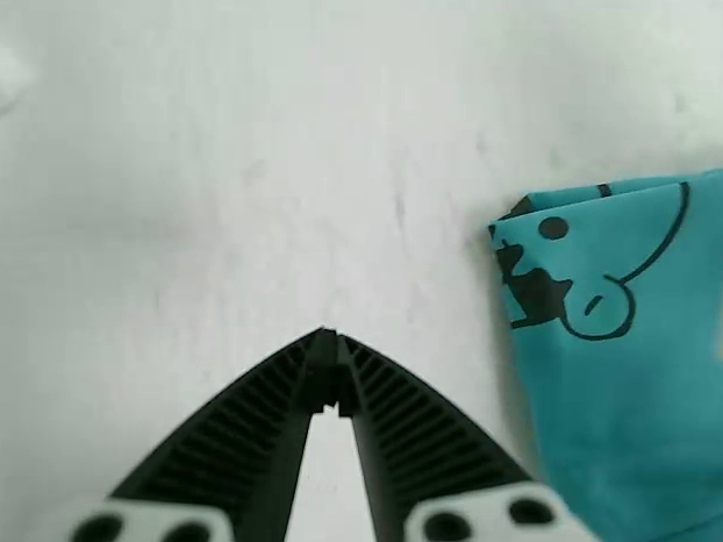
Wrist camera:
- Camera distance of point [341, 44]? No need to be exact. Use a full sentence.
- Point [341, 44] has a depth from the camera of 23 cm.
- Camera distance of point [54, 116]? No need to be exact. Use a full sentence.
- Point [54, 116] has a depth from the camera of 24 cm.
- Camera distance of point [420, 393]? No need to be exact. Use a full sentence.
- Point [420, 393] has a depth from the camera of 11 cm.
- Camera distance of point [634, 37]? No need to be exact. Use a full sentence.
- Point [634, 37] has a depth from the camera of 22 cm.
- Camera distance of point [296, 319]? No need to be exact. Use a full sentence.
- Point [296, 319] has a depth from the camera of 23 cm.
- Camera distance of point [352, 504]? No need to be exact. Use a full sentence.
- Point [352, 504] has a depth from the camera of 23 cm.
